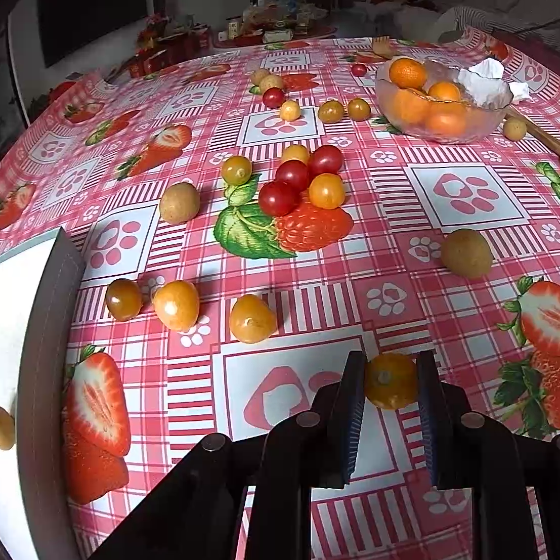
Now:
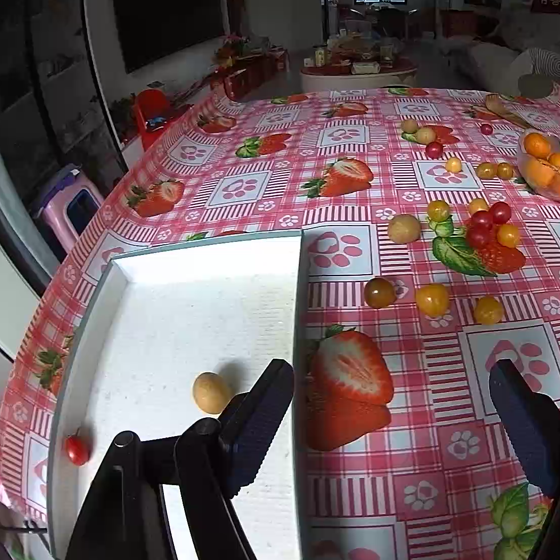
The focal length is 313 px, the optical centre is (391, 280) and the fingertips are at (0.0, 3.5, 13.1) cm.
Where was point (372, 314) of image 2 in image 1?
[122, 328]
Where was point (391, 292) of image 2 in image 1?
[137, 296]
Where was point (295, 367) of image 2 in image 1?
[25, 407]
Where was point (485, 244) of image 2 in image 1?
[288, 207]
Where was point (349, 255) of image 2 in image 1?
[123, 248]
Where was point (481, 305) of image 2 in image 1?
[238, 310]
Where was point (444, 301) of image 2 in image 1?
[185, 307]
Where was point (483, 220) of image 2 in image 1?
[292, 173]
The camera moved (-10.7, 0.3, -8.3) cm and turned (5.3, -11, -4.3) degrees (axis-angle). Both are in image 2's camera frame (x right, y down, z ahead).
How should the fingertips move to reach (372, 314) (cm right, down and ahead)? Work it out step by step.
In image 1: (122, 328)
Lens distortion: too large to triangulate
Depth ≈ 22.6 cm
Right of the camera = (x - centre x) · depth / focal length = (372 - 391) · 22.6 / 313 = -1.4 cm
Down from the camera = (y - centre y) · depth / focal length = (314 - 280) · 22.6 / 313 = 2.5 cm
From the fingertips = (right, down, depth) - fingertips = (-1.4, 2.5, 22.6) - (0.0, 3.5, 13.1) = (-1.4, -1.0, 9.5) cm
Is that point where the fingertips would close? no
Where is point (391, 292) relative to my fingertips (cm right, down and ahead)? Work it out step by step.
In image 1: (137, 296)
Lens distortion: too large to triangulate
Depth ≈ 22.3 cm
Right of the camera = (x - centre x) · depth / focal length = (391 - 391) · 22.3 / 313 = 0.0 cm
Down from the camera = (y - centre y) · depth / focal length = (292 - 280) · 22.3 / 313 = 0.9 cm
From the fingertips = (right, down, depth) - fingertips = (0.0, 0.9, 22.3) - (0.0, 3.5, 13.1) = (0.0, -2.6, 9.2) cm
Is that point where the fingertips would close? no
